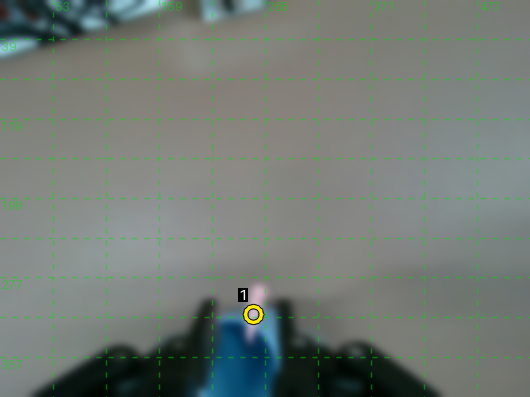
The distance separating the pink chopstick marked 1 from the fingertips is 9.7 centimeters.
